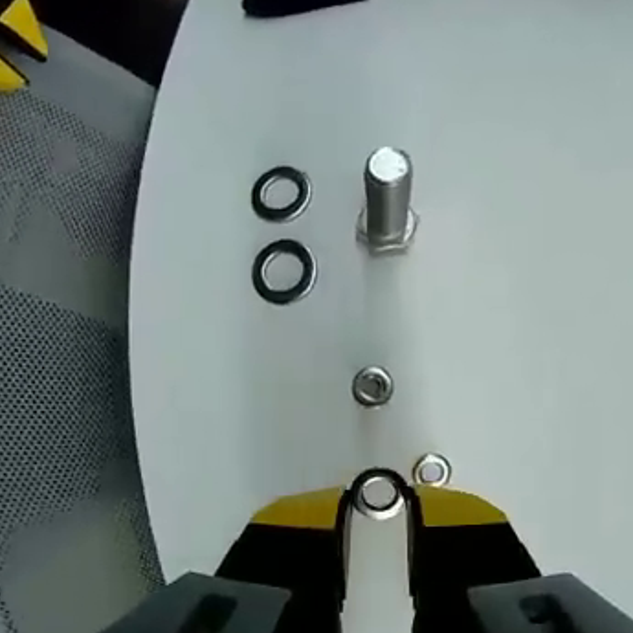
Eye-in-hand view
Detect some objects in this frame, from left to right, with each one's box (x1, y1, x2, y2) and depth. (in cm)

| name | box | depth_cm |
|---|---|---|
| silver metal bolt | [352, 365, 393, 407] | 19.0 |
| silver metal bolt | [358, 147, 418, 255] | 17.5 |

